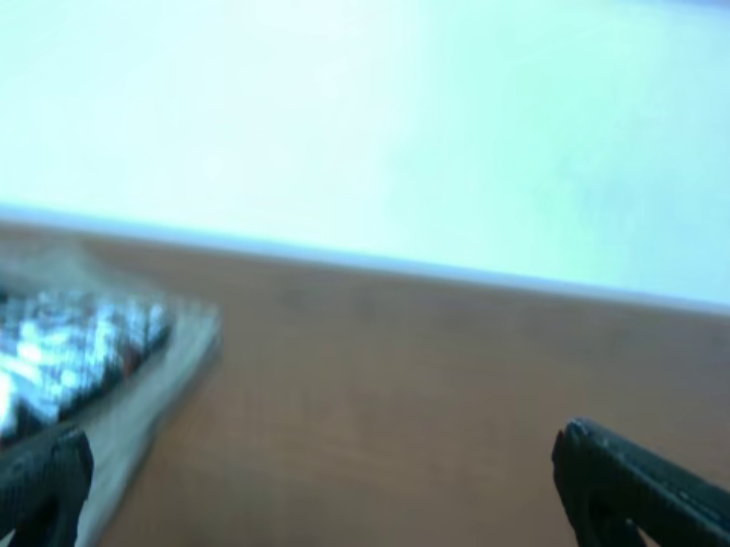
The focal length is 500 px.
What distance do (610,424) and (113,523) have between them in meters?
0.414

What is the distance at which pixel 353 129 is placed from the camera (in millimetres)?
576

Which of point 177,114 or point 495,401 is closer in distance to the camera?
point 495,401

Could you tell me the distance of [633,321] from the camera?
65.4 centimetres

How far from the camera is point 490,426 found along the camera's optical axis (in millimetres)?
432

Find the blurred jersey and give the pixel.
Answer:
(2,357)

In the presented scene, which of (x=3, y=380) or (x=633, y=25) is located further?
(x=633, y=25)

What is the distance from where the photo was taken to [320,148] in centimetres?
58.6

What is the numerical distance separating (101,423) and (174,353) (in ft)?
0.279

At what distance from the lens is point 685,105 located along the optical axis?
57.4 centimetres

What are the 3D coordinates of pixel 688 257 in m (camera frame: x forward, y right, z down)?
(0.658, 0.408, -0.020)

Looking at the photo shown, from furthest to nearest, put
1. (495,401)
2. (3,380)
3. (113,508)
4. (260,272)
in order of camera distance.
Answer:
(260,272), (495,401), (113,508), (3,380)

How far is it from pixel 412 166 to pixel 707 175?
347 mm

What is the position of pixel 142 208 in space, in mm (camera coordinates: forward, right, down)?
(619, -290, -84)

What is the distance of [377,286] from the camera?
625mm

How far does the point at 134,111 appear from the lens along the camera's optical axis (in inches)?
22.26

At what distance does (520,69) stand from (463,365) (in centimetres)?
32.6

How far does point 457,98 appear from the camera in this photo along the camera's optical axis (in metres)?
0.562
